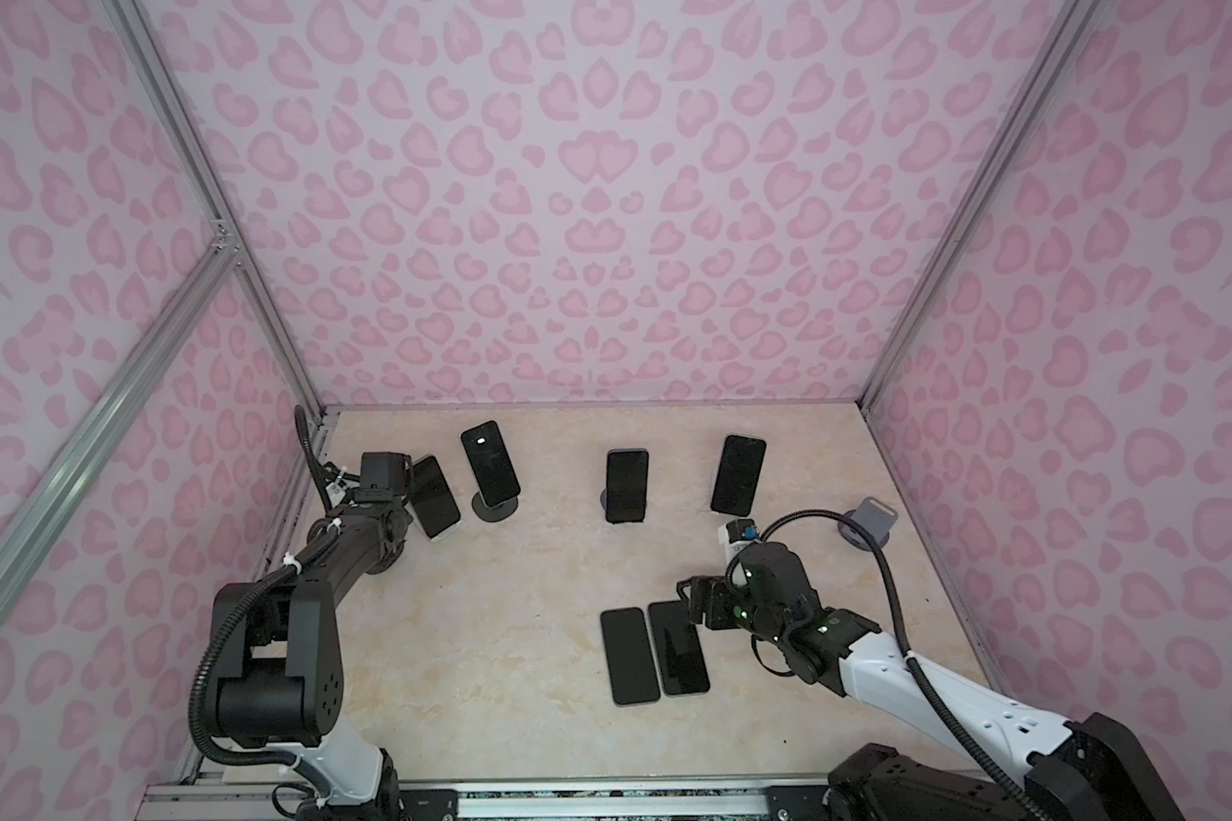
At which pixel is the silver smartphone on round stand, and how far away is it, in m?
(484, 446), 0.974 m
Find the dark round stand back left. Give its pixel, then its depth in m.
(497, 513), 1.044 m
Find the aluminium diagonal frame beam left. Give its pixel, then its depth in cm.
(216, 262), 88.1 cm
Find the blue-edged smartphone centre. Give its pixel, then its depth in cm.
(627, 469), 97.6 cm
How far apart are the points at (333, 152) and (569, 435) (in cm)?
63.1
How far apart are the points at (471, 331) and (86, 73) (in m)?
0.619
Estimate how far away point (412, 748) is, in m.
0.815
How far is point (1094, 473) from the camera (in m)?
0.765
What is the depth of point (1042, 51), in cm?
77.6
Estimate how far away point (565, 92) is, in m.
0.823
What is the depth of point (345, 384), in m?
1.213
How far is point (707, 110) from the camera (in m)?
0.844
